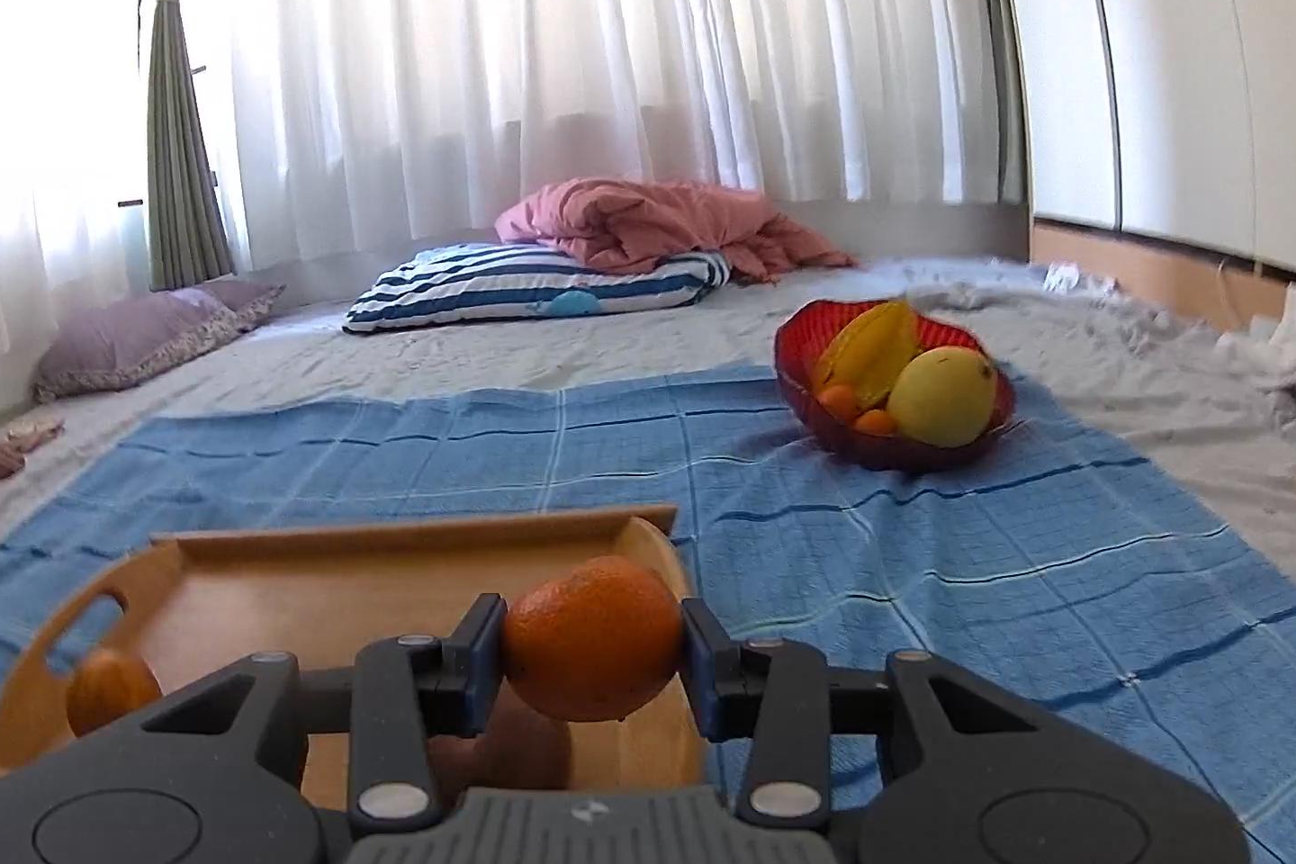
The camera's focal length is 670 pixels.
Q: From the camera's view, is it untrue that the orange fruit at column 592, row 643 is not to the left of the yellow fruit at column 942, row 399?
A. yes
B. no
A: A
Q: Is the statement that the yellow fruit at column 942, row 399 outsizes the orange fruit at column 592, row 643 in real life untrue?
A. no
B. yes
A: A
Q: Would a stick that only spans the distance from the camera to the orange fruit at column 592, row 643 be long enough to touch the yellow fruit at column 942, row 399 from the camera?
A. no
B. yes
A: A
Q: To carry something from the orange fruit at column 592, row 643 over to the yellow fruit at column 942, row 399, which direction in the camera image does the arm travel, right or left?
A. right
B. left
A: A
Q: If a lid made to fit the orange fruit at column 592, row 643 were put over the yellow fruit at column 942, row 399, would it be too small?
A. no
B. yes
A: B
